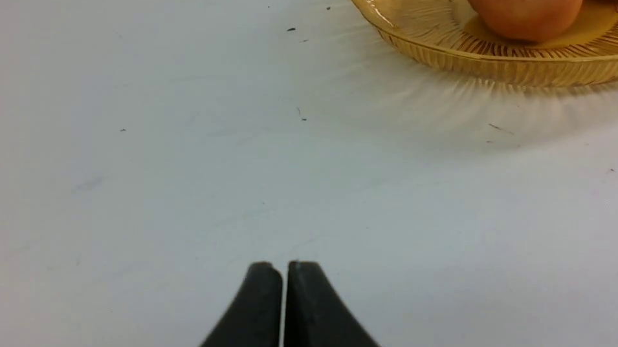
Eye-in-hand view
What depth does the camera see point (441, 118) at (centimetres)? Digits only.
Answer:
33.3
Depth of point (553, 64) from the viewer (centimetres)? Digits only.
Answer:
30.0
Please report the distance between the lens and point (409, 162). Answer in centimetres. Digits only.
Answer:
31.1
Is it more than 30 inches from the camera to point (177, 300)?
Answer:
Nope
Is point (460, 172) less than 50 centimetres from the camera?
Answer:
Yep
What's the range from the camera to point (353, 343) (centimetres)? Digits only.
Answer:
8.5
